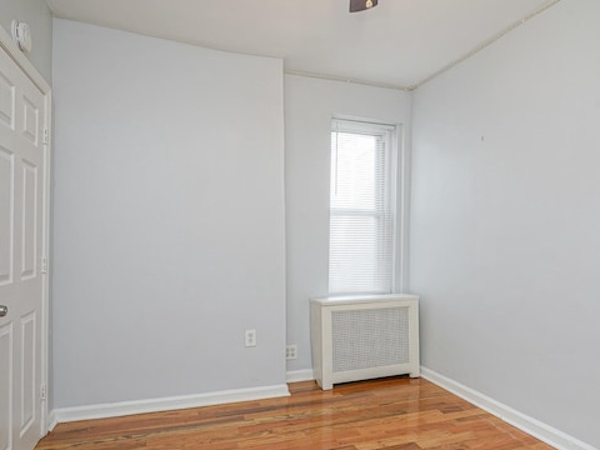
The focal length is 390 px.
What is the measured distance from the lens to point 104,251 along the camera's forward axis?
2.65 m

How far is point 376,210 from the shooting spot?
365 centimetres

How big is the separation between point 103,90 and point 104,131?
0.91 ft

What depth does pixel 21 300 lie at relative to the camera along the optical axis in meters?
2.03

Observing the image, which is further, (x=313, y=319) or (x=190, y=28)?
(x=313, y=319)

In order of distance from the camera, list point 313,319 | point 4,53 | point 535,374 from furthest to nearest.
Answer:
point 313,319
point 535,374
point 4,53

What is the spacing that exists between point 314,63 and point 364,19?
0.70m

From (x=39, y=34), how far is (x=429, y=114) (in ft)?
9.42

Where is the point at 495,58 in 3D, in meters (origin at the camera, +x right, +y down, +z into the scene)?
(1.37, -1.17, 2.68)

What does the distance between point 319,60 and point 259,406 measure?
268 centimetres

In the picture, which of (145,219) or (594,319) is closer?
(594,319)

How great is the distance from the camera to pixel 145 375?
8.85ft

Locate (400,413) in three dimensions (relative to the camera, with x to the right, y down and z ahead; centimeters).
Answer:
(70, 131, 261)

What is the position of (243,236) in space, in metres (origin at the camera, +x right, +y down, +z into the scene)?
(-0.43, 0.09, 2.95)

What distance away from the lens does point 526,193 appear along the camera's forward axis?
2.40 meters

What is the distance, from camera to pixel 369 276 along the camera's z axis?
11.9 feet

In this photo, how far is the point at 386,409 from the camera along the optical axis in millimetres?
2678

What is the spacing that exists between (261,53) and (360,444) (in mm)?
2779

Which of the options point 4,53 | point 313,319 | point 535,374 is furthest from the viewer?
point 313,319

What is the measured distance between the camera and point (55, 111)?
257cm

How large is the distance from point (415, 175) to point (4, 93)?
9.75 ft

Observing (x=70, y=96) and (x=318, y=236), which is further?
(x=318, y=236)

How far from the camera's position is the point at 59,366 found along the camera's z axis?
2543 mm
